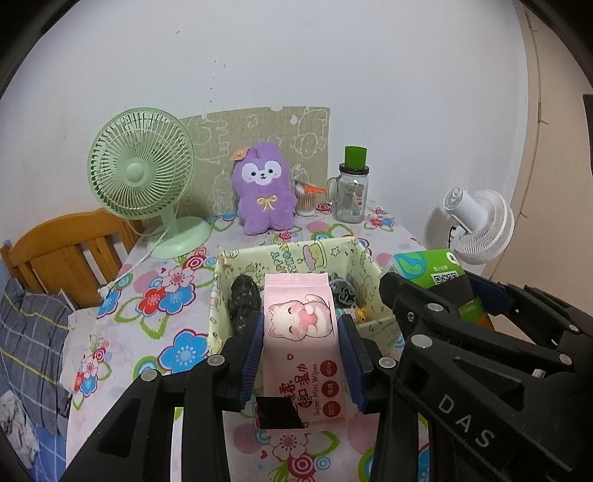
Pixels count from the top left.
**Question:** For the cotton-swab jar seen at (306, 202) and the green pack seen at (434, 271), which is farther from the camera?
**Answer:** the cotton-swab jar

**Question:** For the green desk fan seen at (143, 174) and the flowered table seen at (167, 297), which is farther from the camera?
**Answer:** the flowered table

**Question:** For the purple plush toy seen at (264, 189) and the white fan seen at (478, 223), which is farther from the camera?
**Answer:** the white fan

